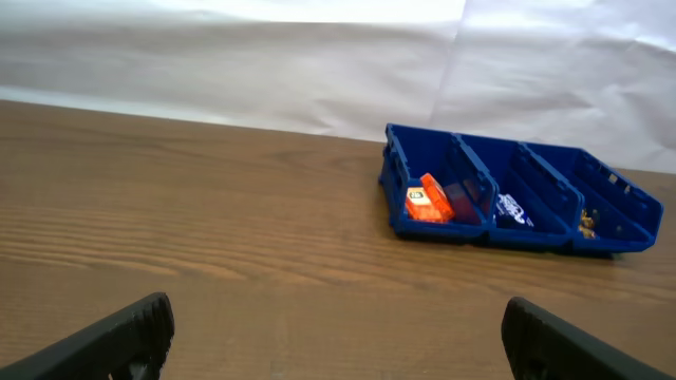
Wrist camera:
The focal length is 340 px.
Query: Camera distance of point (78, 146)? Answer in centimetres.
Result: 48.0 cm
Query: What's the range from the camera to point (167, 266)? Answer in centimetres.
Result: 31.9 cm
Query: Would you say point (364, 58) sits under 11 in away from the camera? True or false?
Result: false
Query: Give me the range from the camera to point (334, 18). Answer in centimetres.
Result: 51.3 cm
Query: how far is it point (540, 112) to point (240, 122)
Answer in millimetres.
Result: 530 mm
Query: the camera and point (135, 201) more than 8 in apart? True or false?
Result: true
